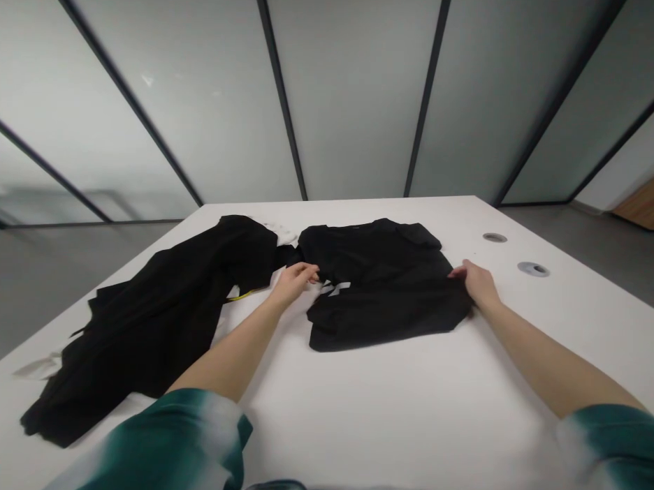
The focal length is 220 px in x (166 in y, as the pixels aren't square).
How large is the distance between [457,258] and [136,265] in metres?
0.881

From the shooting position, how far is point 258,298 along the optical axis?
51.5 cm

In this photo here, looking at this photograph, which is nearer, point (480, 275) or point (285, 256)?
point (480, 275)

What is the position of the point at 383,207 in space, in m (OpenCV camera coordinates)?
(0.232, -0.200, 0.860)

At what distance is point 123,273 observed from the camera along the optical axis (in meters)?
0.633

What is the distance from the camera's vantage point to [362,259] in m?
0.551

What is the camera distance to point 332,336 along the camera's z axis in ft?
1.196

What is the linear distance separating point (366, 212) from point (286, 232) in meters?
0.321

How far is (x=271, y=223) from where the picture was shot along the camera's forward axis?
0.814 meters

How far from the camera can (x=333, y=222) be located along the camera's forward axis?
2.560 ft

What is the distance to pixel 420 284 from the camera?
450 mm

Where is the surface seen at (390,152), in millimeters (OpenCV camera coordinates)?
(553, -1047, 1811)

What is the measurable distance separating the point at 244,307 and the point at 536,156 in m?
2.705

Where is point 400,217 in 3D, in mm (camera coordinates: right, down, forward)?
(268, -129, 752)

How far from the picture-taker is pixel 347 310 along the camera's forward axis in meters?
0.379

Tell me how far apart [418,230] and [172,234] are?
79.3cm

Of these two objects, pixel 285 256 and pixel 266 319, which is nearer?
pixel 266 319

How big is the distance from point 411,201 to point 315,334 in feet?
2.613

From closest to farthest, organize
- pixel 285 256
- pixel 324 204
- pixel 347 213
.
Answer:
pixel 285 256
pixel 347 213
pixel 324 204

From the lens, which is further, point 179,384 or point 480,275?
point 480,275

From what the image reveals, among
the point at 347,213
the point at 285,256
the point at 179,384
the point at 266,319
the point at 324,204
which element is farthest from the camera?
the point at 324,204

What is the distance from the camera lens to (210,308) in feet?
1.440

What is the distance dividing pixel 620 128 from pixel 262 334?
3.438m
